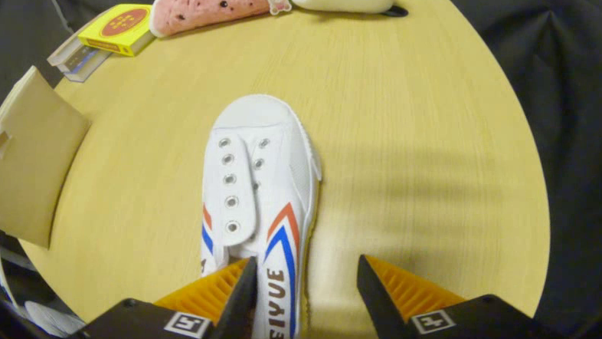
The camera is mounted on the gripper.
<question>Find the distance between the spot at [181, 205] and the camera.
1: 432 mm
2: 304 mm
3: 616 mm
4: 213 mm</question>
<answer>4</answer>
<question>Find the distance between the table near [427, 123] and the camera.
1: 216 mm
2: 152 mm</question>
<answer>1</answer>
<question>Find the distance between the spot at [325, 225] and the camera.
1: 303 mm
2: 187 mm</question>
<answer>2</answer>
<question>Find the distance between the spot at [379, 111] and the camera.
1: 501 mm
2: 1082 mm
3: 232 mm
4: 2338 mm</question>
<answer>3</answer>
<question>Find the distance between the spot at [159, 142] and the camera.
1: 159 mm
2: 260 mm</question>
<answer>2</answer>
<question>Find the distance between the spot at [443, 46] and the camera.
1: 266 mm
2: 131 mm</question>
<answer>1</answer>
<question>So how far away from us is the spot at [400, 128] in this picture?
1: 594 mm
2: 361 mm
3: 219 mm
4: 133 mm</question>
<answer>3</answer>
